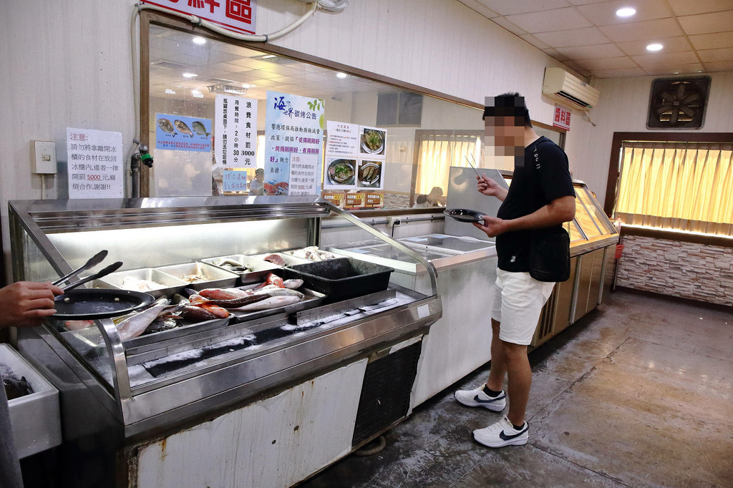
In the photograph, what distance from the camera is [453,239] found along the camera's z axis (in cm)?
410

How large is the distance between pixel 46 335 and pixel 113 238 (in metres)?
0.56

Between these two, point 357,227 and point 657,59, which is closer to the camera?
point 357,227

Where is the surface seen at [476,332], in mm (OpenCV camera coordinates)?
(788, 634, 3354)

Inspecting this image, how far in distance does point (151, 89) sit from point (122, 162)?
0.37m

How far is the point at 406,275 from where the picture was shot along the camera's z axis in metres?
2.54

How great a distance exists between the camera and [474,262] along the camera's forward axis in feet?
10.3

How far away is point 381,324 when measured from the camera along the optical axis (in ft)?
6.83

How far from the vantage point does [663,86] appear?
6.42m

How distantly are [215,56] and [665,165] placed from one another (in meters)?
6.57

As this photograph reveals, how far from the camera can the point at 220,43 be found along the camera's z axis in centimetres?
240

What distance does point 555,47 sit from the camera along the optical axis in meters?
5.38

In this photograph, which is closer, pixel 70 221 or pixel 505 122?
pixel 70 221

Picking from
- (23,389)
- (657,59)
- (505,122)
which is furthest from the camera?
(657,59)

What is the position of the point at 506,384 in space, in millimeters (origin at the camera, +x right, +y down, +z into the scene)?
(1039, 1044, 3471)

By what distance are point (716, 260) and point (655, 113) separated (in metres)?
2.16

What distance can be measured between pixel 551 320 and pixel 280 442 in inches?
122

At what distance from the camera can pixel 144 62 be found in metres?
2.10

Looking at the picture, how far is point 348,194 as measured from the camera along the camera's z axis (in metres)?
3.41

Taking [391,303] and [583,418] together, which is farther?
[583,418]

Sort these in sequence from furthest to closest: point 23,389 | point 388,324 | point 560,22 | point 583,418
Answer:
point 560,22, point 583,418, point 388,324, point 23,389

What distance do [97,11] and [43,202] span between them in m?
0.83

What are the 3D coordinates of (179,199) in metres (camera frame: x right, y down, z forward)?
(-0.86, -0.20, 2.16)
